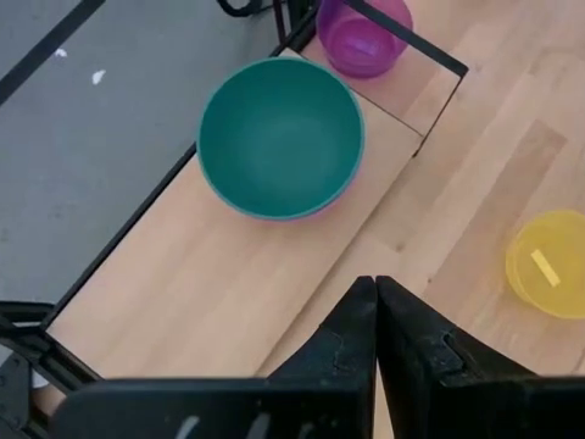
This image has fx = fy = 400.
the shelf z-depth - 0.411 m
width of the teal bowl in scene - 0.154 m
the teal bowl at pixel (x=282, y=138) / the shelf at pixel (x=219, y=274) distance - 0.156 m
